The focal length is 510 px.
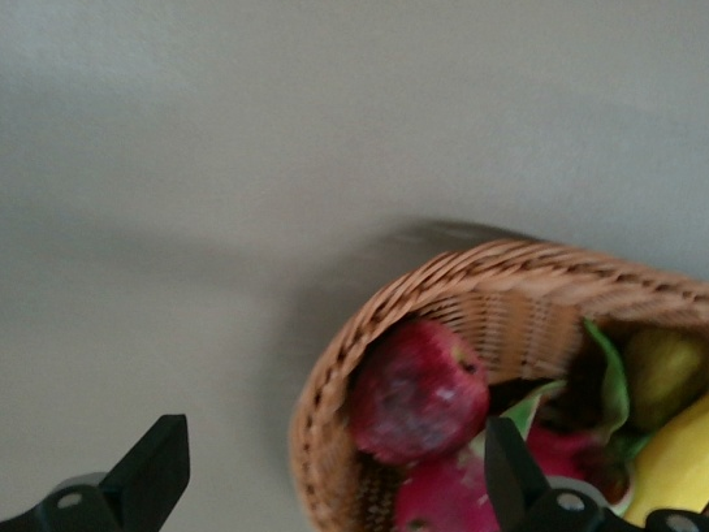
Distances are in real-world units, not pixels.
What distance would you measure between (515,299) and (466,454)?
10.1 cm

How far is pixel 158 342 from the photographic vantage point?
330 mm

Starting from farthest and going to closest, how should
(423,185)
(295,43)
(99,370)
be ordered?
(99,370) > (423,185) > (295,43)

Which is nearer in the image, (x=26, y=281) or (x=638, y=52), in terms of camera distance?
(x=638, y=52)

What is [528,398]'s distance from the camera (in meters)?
0.258

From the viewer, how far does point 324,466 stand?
0.959ft

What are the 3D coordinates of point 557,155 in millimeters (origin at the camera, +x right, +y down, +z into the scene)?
(126, -69, 308)

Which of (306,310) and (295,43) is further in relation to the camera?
(306,310)

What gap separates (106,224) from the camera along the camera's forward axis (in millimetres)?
309

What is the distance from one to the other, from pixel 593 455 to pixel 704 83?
0.234 m

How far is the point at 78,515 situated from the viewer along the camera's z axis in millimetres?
104

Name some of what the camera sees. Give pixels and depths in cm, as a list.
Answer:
- apple [418, 392]: 25.8 cm

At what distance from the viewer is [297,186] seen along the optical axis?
30.7 cm

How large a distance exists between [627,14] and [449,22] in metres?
0.107

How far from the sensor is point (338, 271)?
0.322 m

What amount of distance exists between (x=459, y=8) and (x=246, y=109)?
0.449 ft

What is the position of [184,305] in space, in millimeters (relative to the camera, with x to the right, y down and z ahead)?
(-108, 25, 324)

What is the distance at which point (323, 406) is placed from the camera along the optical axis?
274mm
